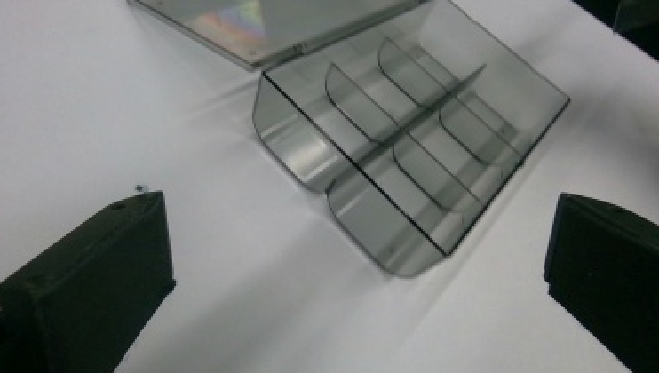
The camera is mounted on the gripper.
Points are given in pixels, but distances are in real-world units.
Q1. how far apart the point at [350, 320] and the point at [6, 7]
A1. About 10.1 inches apart.

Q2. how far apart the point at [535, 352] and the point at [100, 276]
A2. About 8.8 inches apart.

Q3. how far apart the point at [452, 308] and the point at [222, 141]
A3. About 6.1 inches apart.

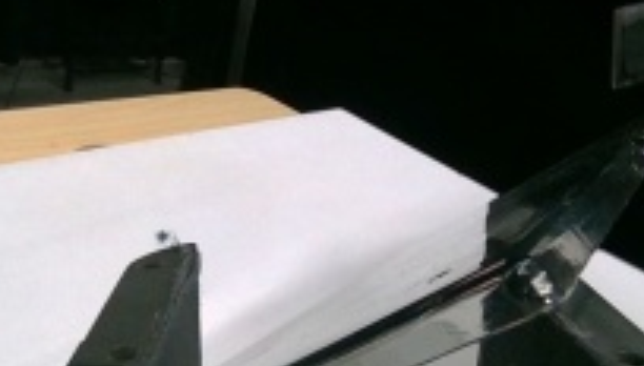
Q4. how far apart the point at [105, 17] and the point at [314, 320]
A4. About 94.8 inches apart.

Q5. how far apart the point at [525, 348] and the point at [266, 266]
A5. About 10.5 inches apart.

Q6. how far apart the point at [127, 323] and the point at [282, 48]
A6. About 55.4 inches apart.

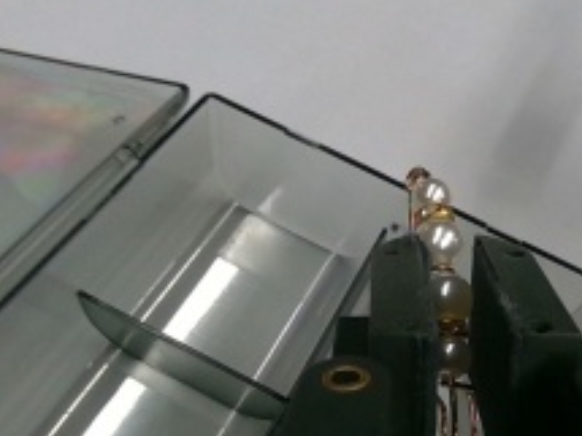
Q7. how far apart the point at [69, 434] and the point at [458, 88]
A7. About 7.7 inches apart.

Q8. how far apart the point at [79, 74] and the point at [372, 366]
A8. About 7.9 inches apart.

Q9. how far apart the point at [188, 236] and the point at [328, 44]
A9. About 4.5 inches apart.

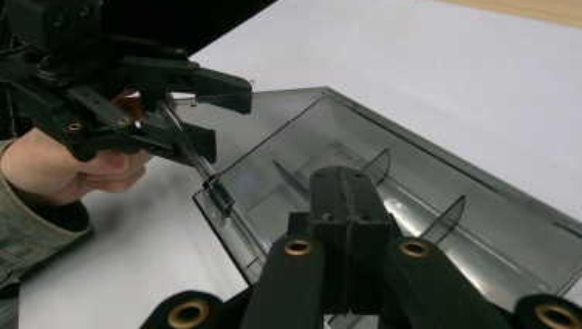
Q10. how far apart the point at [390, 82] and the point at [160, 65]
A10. About 7.8 inches apart.

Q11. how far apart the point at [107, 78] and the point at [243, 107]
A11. About 3.5 inches apart.

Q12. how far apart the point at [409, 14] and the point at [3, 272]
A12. About 17.9 inches apart.

